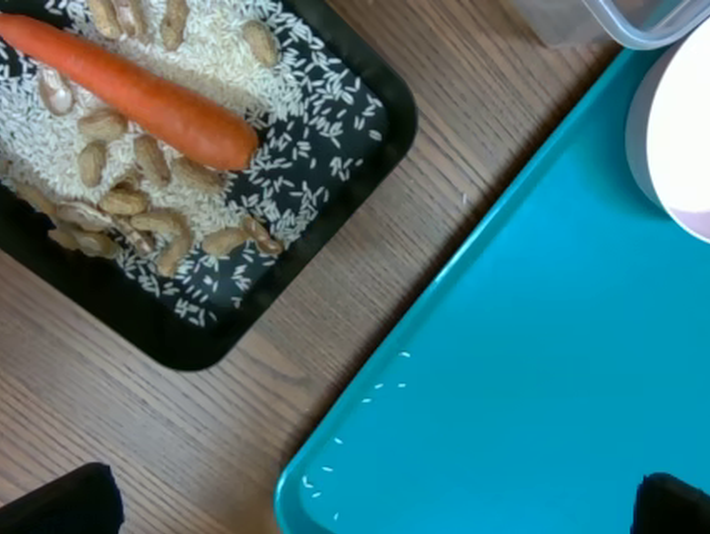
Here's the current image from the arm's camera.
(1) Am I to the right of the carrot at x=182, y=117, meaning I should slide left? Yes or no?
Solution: yes
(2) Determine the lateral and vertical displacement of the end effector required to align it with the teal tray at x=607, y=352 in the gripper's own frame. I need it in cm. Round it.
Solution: right: 14 cm / down: 11 cm
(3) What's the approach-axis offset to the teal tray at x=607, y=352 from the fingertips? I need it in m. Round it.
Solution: 0.22 m
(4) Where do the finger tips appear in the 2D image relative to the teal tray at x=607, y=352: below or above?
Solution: below
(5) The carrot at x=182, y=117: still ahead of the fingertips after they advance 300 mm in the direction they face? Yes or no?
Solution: no
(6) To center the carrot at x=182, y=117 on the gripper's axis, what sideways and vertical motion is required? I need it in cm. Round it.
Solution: left: 9 cm / up: 4 cm
